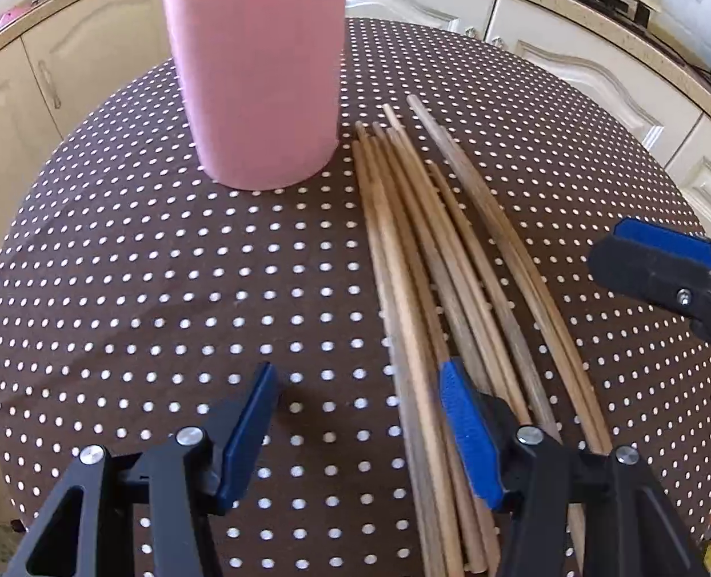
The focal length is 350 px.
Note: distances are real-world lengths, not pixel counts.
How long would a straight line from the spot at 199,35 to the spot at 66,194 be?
16.1 cm
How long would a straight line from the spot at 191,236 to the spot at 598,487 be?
18.9 cm
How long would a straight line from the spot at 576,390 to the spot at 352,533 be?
10.9 cm
